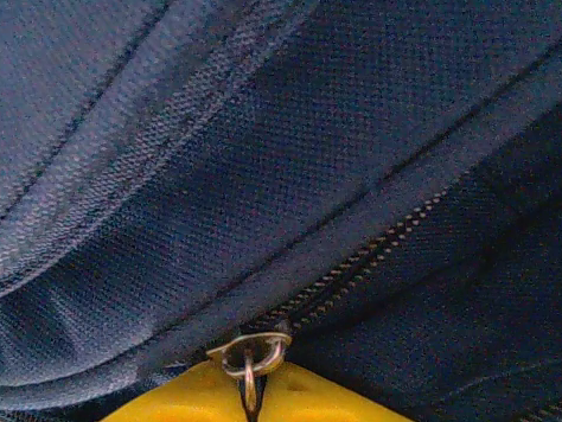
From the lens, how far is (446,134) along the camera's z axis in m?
0.068

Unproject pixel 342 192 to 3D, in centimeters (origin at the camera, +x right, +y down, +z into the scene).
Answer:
(0.9, -0.3, 7.1)

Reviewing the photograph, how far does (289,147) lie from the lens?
7.3 centimetres

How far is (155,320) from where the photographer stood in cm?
7.9

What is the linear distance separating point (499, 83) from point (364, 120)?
0.062ft

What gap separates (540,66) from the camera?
6.4cm

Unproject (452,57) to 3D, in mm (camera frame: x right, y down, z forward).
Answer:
(24, -22, 66)

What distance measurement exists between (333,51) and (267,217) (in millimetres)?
27

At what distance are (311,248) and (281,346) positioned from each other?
0.022m

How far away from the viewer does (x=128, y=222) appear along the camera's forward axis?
3.20 inches

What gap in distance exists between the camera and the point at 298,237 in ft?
0.239

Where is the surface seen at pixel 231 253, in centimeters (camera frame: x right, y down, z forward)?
(-0.8, 0.7, 7.6)

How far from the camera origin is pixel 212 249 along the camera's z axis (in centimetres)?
7.7

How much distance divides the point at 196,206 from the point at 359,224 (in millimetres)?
27

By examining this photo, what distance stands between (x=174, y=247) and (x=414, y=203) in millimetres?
40

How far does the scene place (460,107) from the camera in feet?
0.219

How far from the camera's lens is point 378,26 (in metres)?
0.067
